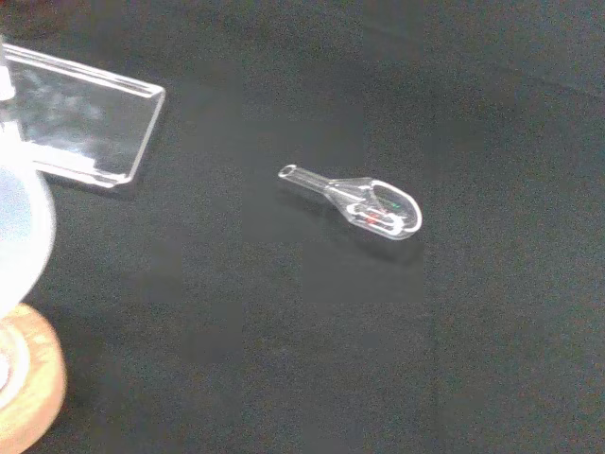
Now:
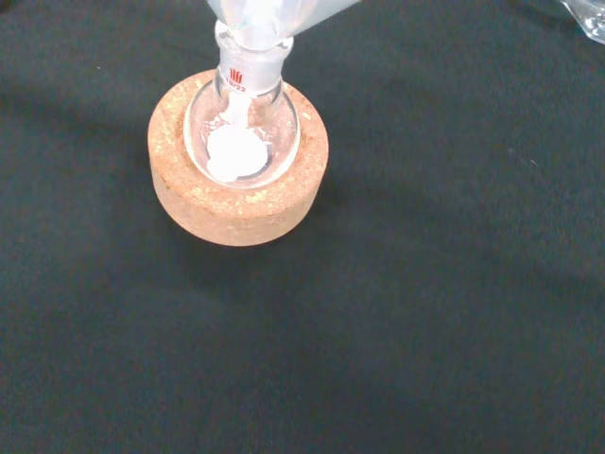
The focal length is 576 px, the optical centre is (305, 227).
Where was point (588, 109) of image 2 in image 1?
[342, 292]
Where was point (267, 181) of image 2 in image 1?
out of view
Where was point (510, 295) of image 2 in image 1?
out of view
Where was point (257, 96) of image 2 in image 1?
out of view
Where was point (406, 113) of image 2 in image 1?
[166, 310]
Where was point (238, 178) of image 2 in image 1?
out of view
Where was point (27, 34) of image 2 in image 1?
out of view
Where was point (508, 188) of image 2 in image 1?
[256, 380]
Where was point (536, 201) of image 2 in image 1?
[281, 391]
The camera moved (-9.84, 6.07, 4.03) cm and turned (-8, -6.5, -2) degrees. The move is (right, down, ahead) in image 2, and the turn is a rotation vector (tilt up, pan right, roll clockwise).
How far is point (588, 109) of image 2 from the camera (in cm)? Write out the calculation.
Match in image 1: (342, 292)
Lens distortion: small
With the camera's turn undone = (342, 292) rotated by (8, 6.5, 2) degrees = (407, 214)
Shift in x = 407 − 588 = -181 px
Pixels from centre = 407 − 305 = 102 px
Depth = (focal length × move right − pixels from centre × move ahead) / shift = (576 × (-9.84) − 102 × 4.03) / (-181) = (-5667.84 − 411.06) / (-181) = -6078.9 / (-181) = 33.6 cm
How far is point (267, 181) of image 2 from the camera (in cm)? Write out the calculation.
Match in image 1: out of view, so can't triangulate
Depth by eye ≈ 24.3 cm
